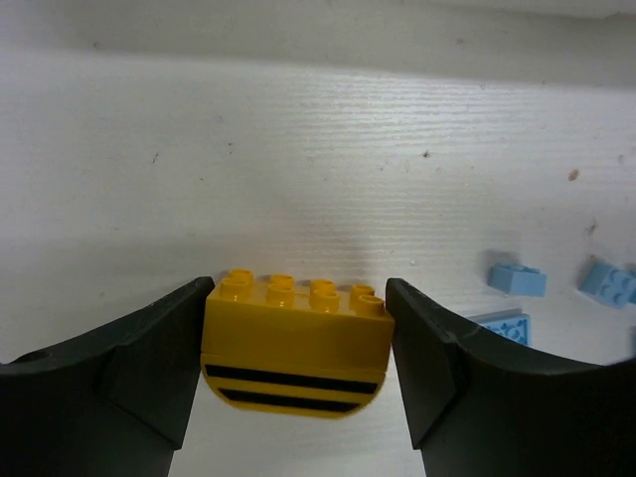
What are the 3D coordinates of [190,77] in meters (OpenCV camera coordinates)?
(-0.049, -0.063, 0.147)

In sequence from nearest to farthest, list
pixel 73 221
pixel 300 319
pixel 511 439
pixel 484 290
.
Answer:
1. pixel 511 439
2. pixel 300 319
3. pixel 73 221
4. pixel 484 290

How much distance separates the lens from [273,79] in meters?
0.151

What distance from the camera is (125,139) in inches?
5.76

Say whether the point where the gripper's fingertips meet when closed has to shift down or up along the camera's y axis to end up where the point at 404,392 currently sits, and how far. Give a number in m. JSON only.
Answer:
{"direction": "down", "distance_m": 0.032}

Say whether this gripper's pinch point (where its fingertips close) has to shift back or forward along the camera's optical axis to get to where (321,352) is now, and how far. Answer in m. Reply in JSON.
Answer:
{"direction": "back", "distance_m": 0.021}

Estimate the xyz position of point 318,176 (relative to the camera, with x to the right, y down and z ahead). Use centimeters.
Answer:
(-0.1, -2.7, 15.7)

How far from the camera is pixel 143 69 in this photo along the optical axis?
0.473 ft

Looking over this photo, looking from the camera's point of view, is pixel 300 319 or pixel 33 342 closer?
pixel 300 319

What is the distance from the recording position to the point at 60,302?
0.150 metres

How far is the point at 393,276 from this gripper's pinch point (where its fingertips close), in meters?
0.041

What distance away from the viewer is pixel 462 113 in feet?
0.530

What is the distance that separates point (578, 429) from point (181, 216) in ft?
0.458

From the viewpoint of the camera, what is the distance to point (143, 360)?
9.0 centimetres

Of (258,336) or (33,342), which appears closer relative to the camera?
(258,336)

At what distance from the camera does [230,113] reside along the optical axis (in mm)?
150

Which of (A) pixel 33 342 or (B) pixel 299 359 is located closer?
(B) pixel 299 359

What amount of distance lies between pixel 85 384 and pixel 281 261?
0.097 meters

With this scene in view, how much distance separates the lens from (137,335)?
0.291 feet

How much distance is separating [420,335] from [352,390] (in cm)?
3.9

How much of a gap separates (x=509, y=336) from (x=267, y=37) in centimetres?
16.2

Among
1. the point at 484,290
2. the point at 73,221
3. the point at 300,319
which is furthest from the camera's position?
the point at 484,290

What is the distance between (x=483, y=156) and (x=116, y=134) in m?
0.148

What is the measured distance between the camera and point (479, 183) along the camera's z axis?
6.55 inches

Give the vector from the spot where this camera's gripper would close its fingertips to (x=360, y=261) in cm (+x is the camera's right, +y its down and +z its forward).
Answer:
(2.3, -0.9, 1.4)

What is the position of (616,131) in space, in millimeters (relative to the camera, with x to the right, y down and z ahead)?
(132, -50, 172)

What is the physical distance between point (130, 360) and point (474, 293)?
0.463 feet
